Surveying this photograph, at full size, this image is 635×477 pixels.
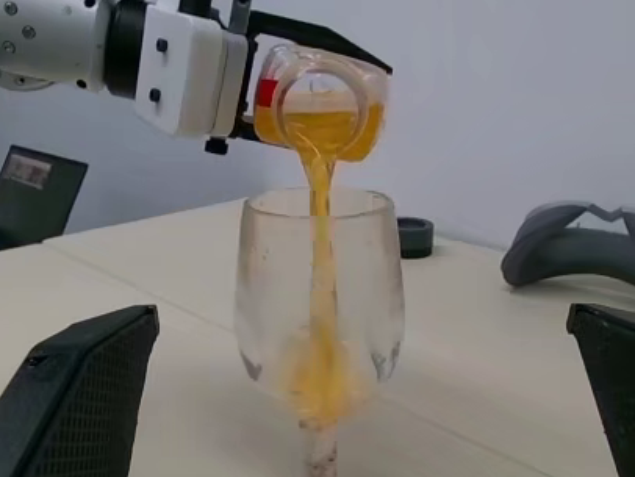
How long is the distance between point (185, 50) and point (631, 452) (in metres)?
0.204

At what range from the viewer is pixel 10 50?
0.269 meters

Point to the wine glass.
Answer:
(319,346)

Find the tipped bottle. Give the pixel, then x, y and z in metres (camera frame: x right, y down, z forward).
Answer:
[322, 108], at (0.002, -0.053, 0.257)

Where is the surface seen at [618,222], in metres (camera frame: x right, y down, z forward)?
(0.282, -0.015, 0.588)

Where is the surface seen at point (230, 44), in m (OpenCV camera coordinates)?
(-0.034, -0.076, 0.246)

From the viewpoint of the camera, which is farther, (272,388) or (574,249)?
(574,249)

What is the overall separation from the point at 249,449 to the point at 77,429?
304 mm

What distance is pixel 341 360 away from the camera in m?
0.236

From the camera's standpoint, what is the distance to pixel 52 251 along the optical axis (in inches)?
27.52

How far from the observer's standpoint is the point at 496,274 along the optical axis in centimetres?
64.1

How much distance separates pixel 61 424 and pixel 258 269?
170 millimetres

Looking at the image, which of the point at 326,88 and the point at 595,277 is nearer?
the point at 326,88

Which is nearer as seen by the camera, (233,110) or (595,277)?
(233,110)

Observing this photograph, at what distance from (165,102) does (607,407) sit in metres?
0.202

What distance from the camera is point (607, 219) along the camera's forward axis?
1.870 feet

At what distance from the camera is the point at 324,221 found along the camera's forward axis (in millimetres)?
222

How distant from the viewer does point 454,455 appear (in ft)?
1.161

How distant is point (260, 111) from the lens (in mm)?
264
